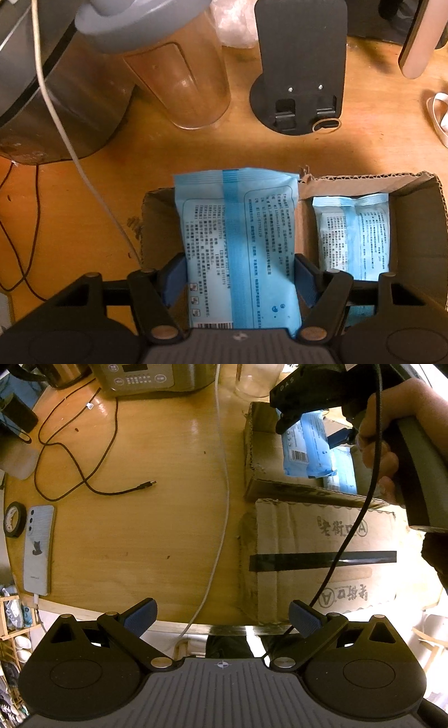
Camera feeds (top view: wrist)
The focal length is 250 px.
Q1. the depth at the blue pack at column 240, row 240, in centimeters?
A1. Depth: 13.3 cm.

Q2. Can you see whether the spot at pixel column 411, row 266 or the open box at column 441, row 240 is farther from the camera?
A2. My answer is the spot at pixel column 411, row 266.

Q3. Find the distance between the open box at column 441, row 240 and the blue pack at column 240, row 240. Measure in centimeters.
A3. About 15.6 cm, straight-line.

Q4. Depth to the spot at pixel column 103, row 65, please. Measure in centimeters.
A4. About 19.8 cm.

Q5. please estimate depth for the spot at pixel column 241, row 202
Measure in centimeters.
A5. 13.8 cm or so.

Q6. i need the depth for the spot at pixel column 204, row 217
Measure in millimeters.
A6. About 138 mm.

